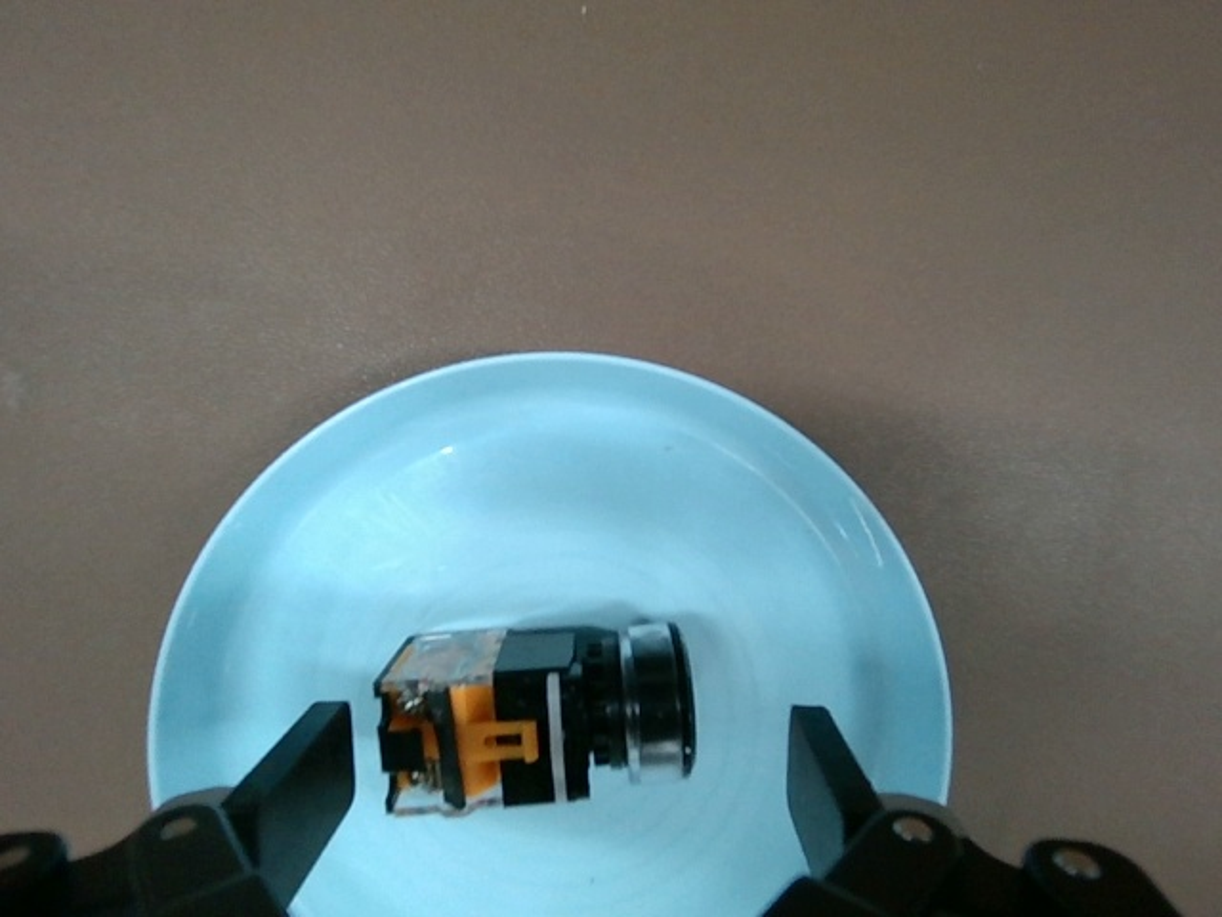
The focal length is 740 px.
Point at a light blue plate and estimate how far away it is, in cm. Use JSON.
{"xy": [531, 488], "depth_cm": 17.8}
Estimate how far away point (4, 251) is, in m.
0.175
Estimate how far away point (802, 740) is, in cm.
14.0
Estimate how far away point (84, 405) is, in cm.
17.8
